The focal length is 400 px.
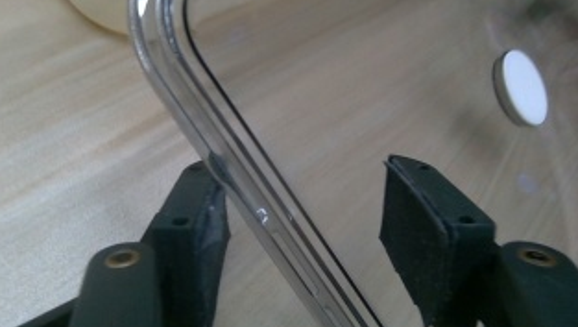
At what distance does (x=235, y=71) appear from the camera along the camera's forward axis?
0.16 meters

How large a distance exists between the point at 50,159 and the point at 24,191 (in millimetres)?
12

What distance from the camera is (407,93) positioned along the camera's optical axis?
0.20m

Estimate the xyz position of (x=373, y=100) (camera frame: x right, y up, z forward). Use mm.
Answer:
(39, 29, 188)

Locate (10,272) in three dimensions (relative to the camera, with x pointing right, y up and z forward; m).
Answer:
(-0.070, -0.027, 0.096)

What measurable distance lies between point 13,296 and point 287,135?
101mm

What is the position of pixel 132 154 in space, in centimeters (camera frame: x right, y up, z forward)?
(-5.0, 0.3, 12.5)

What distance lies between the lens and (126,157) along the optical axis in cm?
12.3

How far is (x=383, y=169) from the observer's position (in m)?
0.17

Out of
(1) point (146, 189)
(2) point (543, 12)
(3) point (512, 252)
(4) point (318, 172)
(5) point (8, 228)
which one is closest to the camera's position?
(3) point (512, 252)

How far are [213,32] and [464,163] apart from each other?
0.430ft

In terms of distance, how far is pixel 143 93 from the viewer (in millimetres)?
136

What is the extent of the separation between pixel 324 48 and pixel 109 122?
0.349 feet

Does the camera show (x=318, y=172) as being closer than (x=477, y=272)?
No

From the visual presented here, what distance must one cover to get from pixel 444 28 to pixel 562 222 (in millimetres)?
127

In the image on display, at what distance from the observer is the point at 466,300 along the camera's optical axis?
0.08 metres

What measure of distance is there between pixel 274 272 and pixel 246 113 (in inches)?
2.37

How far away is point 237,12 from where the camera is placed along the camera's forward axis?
173 millimetres

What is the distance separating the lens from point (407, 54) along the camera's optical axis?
219 millimetres

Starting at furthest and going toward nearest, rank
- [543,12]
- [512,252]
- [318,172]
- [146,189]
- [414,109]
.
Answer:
1. [543,12]
2. [414,109]
3. [318,172]
4. [146,189]
5. [512,252]

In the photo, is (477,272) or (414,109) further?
(414,109)

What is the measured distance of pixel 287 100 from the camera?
0.539ft

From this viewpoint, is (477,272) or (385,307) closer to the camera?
(477,272)
